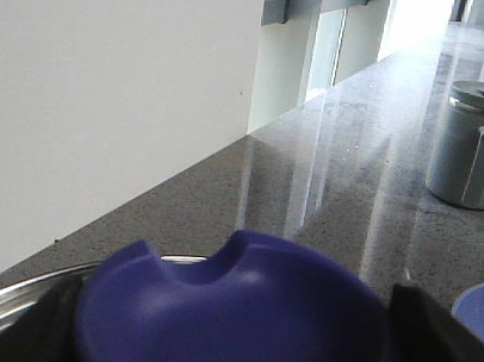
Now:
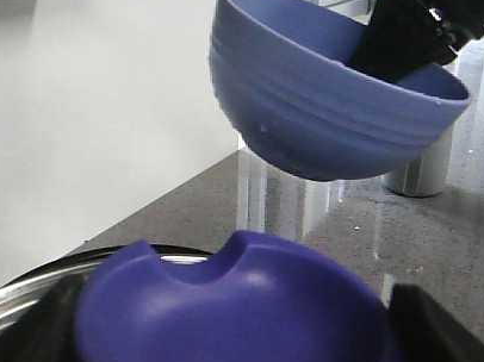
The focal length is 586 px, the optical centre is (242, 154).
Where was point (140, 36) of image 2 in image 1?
out of view
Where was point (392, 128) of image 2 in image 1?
out of view
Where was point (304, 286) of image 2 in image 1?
moved
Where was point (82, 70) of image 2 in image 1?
[72, 2]
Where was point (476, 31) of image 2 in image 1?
moved
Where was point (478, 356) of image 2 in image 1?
on the gripper
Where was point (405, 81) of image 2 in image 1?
out of view
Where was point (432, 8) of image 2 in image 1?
out of view
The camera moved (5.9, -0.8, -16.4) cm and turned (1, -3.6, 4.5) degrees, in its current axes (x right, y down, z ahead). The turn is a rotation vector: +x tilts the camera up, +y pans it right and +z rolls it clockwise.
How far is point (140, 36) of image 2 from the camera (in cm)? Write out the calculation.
In image 1: out of view, so can't triangulate
Depth by eye ≈ 66.3 cm
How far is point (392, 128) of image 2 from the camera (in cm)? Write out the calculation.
In image 1: out of view, so can't triangulate
Depth by eye ≈ 28.7 cm
